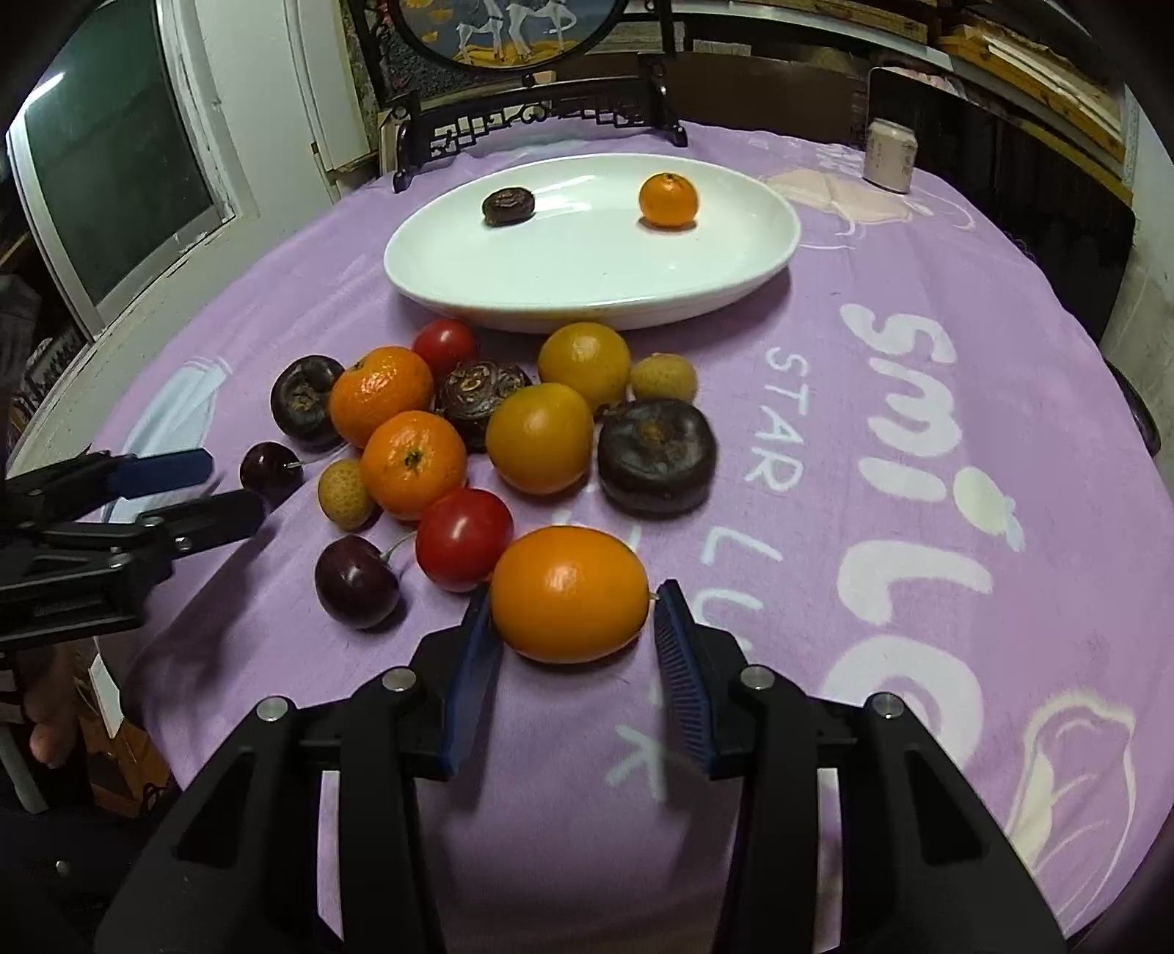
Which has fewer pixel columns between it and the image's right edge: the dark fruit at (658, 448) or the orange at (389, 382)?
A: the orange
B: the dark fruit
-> B: the dark fruit
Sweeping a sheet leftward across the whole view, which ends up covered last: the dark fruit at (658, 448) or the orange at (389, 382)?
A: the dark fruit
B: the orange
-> B: the orange
